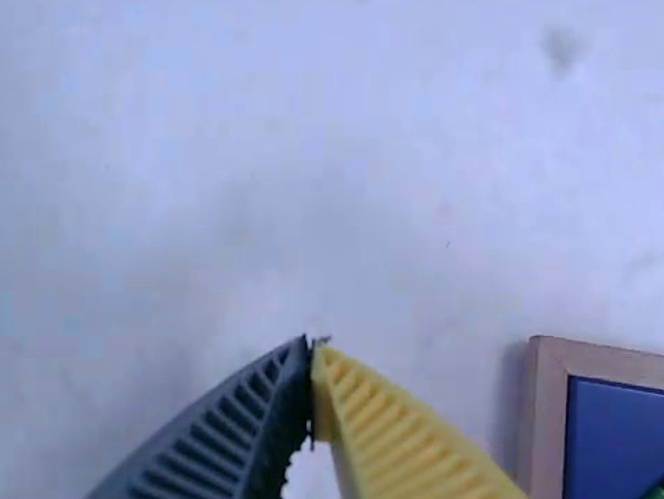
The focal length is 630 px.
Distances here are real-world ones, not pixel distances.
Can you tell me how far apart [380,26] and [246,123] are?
0.159 feet

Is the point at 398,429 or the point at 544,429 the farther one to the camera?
the point at 544,429

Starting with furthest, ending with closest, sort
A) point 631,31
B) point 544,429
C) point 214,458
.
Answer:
1. point 631,31
2. point 544,429
3. point 214,458

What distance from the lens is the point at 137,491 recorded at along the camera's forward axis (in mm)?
91

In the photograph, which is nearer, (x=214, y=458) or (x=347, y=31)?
(x=214, y=458)

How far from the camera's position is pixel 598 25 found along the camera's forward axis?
18.7cm

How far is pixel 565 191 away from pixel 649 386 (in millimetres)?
56

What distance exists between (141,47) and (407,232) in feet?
0.29

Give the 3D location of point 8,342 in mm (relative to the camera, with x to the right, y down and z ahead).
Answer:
(-80, 23, 156)

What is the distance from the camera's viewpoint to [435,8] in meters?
0.18

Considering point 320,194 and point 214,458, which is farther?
point 320,194

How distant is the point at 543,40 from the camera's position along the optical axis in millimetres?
184

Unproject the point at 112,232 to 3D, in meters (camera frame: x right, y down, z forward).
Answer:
(-0.057, -0.004, 0.163)

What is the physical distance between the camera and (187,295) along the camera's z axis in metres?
0.16

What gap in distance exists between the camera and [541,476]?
15.7cm

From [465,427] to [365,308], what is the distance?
0.129 feet

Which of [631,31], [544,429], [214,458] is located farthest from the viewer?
[631,31]

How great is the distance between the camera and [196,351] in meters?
0.16

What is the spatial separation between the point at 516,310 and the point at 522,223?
0.079 ft

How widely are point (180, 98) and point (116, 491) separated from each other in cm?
11.0

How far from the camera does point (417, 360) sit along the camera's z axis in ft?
0.54

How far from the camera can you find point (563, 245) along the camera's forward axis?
17.3 centimetres

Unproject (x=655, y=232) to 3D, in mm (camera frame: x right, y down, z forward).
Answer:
(90, -5, 176)
